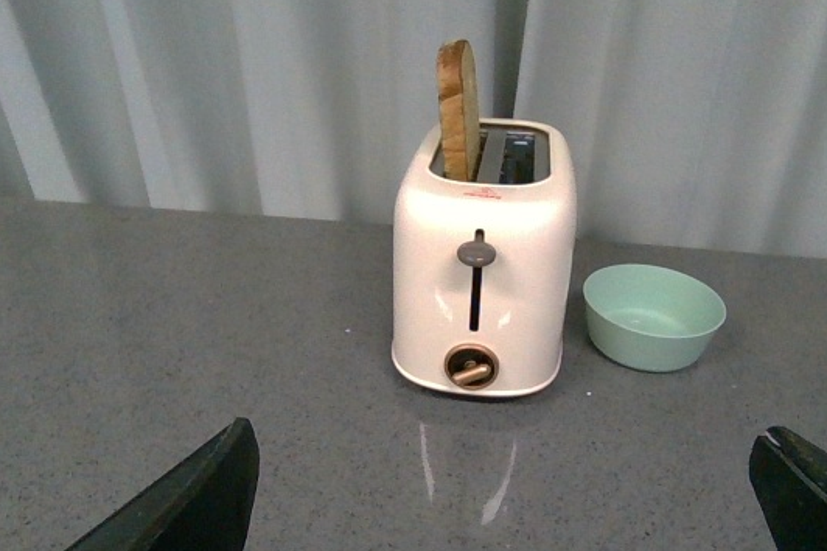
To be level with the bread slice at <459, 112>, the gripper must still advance thirty-eight centimetres.
